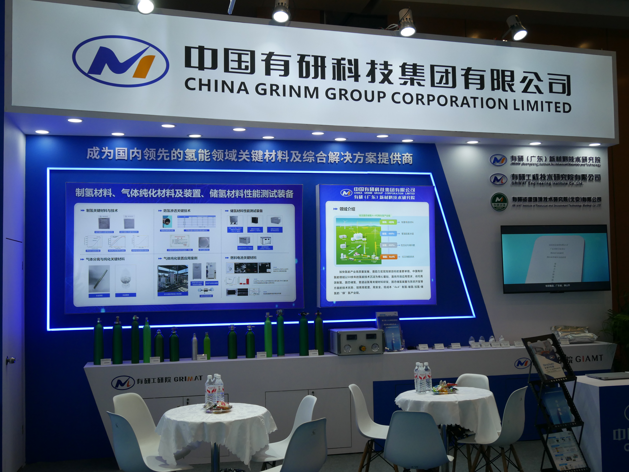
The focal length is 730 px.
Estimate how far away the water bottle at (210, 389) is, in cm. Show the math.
Opposite edges: (210, 374), (209, 404)
Real span ≈ 21.1 cm
Span in pixels = √((210 - 209)² + (404 - 374)²) = 30 px
Depth = focal length · real span / span in pixels = 730 · 21.1 / 30 = 513.4 cm
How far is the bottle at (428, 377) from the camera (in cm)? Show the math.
Opposite edges: (427, 362), (429, 392)
Real span ≈ 23.7 cm
Span in pixels = √((429 - 427)² + (392 - 362)²) = 30 px
Depth = focal length · real span / span in pixels = 730 · 23.7 / 30 = 576.7 cm
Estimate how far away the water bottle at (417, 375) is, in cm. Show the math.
Opposite edges: (418, 362), (416, 392)
Real span ≈ 23.9 cm
Span in pixels = √((418 - 416)² + (392 - 362)²) = 30 px
Depth = focal length · real span / span in pixels = 730 · 23.9 / 30 = 581.6 cm
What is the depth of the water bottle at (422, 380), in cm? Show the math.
Opposite edges: (421, 363), (421, 394)
Real span ≈ 23.8 cm
Span in pixels = 394 - 363 = 31 px
Depth = focal length · real span / span in pixels = 730 · 23.8 / 31 = 560.5 cm
